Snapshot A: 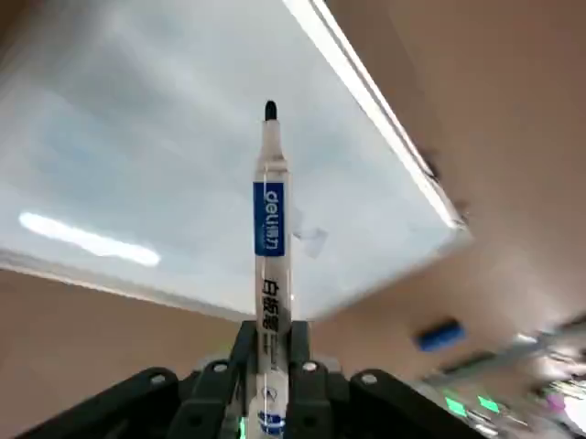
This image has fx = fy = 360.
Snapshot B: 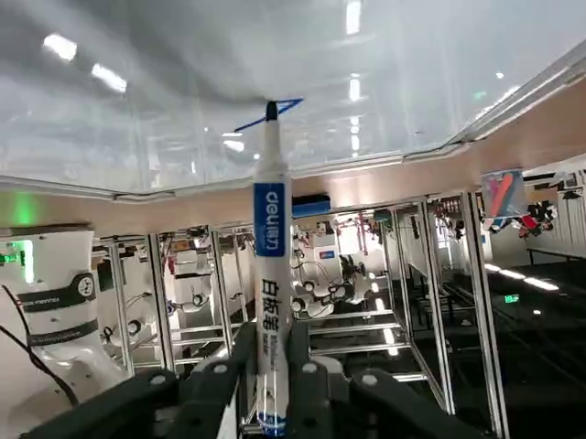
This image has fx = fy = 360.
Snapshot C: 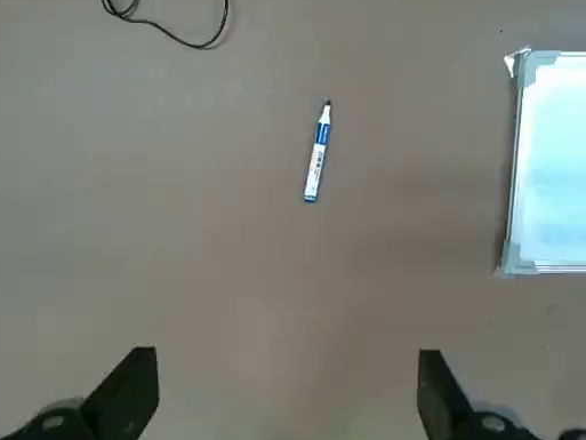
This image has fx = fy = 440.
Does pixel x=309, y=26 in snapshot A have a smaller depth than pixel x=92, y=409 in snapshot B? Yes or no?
no
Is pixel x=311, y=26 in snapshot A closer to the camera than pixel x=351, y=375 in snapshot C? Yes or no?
yes
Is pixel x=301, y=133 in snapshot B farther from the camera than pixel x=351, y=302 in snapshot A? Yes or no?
no
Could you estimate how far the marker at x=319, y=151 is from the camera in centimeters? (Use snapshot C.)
58.5
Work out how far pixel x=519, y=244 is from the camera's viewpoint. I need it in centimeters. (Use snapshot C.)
59.4
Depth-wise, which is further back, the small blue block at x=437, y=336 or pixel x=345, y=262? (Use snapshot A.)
small blue block at x=437, y=336
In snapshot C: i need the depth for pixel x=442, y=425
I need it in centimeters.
10.9
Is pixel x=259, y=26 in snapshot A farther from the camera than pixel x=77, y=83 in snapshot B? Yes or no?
yes
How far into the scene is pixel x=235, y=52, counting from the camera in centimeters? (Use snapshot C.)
57.7
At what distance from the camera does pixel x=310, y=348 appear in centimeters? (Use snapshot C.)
65.7
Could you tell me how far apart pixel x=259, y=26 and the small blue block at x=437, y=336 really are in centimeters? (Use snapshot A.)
71.6
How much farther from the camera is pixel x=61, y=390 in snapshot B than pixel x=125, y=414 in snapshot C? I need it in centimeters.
49.9
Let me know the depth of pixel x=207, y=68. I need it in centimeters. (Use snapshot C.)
58.3
